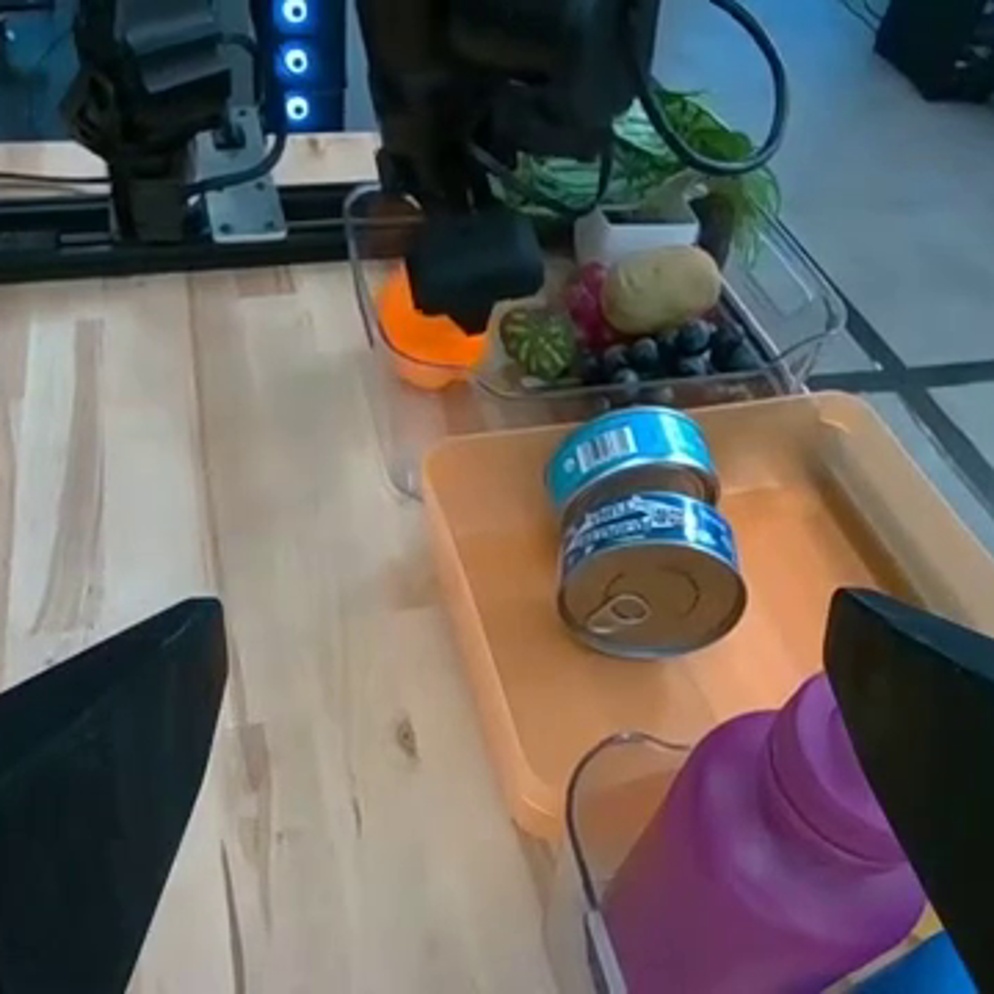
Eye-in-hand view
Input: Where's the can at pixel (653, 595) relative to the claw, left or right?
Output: Right
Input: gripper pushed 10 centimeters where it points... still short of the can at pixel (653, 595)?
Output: Yep
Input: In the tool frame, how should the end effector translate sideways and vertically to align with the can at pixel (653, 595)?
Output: 7.7 centimeters right, 13.4 centimeters down
